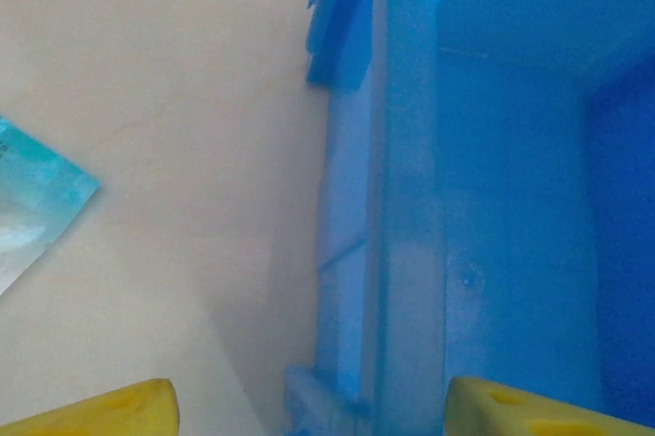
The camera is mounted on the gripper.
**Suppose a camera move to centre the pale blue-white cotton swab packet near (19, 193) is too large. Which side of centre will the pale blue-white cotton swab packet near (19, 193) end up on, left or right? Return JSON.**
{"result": "right"}

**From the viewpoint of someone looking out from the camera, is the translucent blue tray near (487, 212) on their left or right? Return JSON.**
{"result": "right"}

